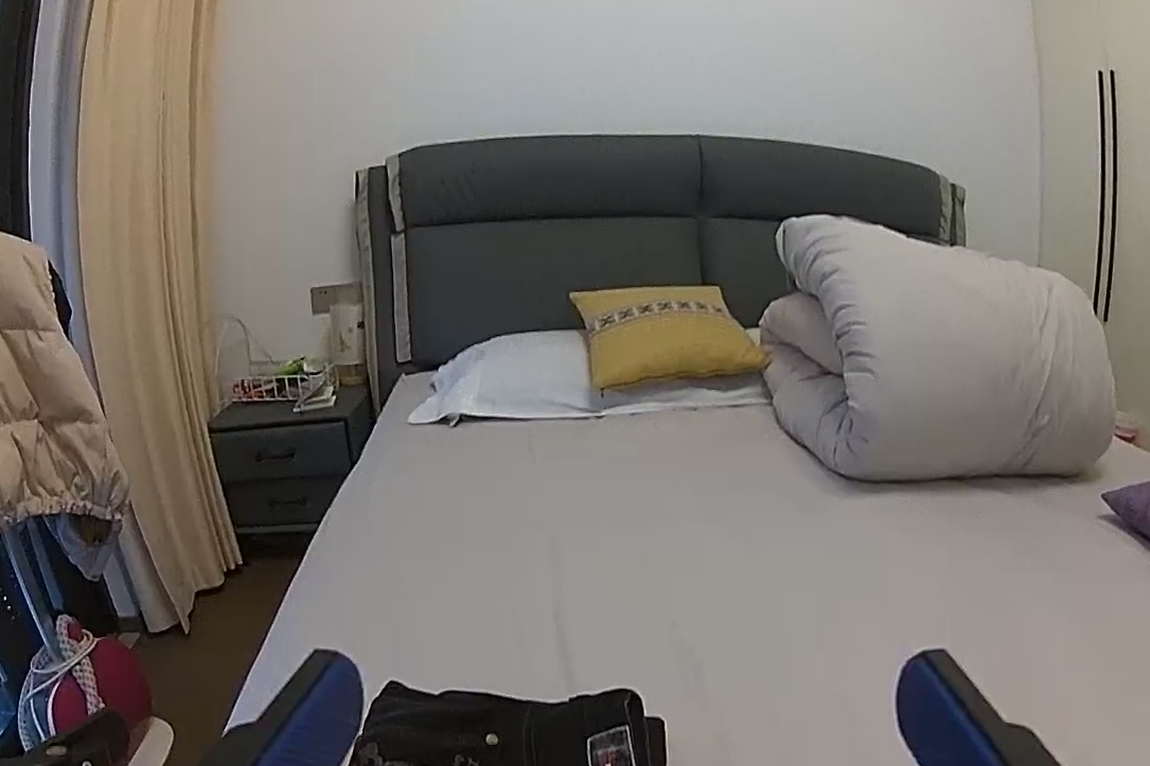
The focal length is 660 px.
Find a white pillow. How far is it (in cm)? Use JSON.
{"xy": [509, 378], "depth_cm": 144.2}
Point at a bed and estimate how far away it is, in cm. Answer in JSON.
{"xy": [797, 580], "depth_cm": 75.7}
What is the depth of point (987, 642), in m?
0.604
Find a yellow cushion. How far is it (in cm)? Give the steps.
Pixel: (662, 335)
Endpoints: (586, 342), (741, 324)
Size in pixels = √((741 − 586)² + (342 − 324)²) = 156 px
Real size ≈ 35.8 cm
Depth = focal length × real size / size in pixels = 660 × 35.8 / 156 = 151.5 cm
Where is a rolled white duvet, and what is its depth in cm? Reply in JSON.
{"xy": [944, 352], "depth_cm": 91.9}
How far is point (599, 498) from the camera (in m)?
0.985
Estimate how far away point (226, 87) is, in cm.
142.9
